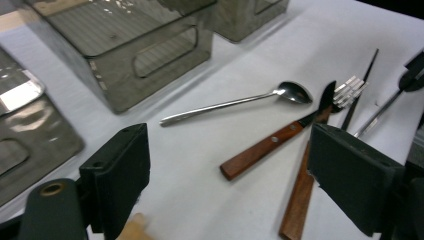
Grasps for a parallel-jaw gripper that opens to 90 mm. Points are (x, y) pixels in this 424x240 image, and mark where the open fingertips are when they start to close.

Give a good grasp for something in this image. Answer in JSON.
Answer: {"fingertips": [[253, 89], [262, 111]]}

